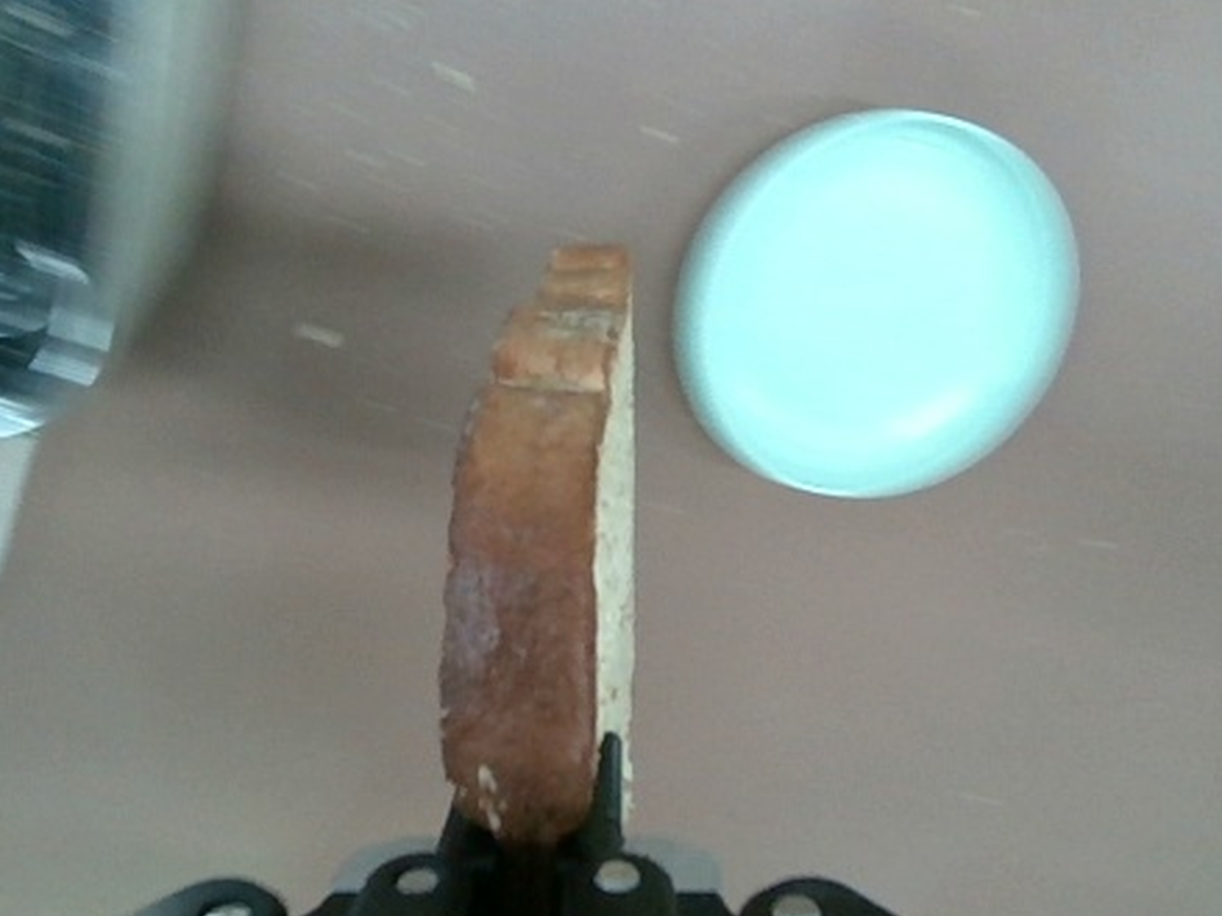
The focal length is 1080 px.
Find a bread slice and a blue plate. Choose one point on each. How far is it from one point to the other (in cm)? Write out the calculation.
Bread slice: pixel (535, 652), depth ~ 11.8 cm
Blue plate: pixel (875, 302), depth ~ 54.3 cm
Offset across the image ~ 15.8 cm
Depth offset = 54.3 - 11.8 = 42.5 cm
Distance = sqrt(offset across the image**2 + depth offset**2) = sqrt(15.8**2 + 42.5**2) = 45.3 cm
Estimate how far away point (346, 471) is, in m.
0.533
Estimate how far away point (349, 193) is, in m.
0.486
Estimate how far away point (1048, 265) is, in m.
0.551
